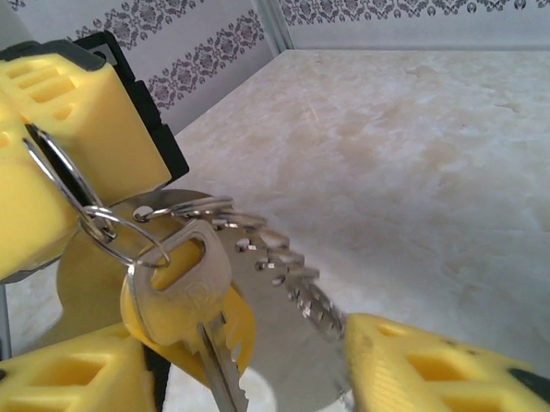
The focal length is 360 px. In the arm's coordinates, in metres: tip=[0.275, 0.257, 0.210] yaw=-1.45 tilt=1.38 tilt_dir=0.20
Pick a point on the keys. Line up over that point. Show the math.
Keys: pixel (182, 282)
Going straight down, the gripper lands at: (258, 331)
Offset right in the image ≈ -0.003 m
Offset up in the image ≈ -0.007 m, after correcting for the viewing angle (in raw pixels, the point is above the landing spot)
Image right, in the arm's axes = (cos(yaw), sin(yaw)) = (cos(-1.45), sin(-1.45)) = (0.121, -0.993)
Image up, in the arm's axes = (-sin(yaw), cos(yaw)) = (0.993, 0.121)
Move = offset right × image right + offset up × image up = -0.003 × (0.121, -0.993) + (-0.007) × (0.993, 0.121) = (-0.007, 0.002) m
Goal = tip + move = (0.275, 0.257) + (-0.007, 0.002) = (0.268, 0.259) m
Distance to move = √((-0.007)² + 0.002²) = 0.007 m
Lined up before the move (within 0.02 m)? 0.007 < 0.02, so yes
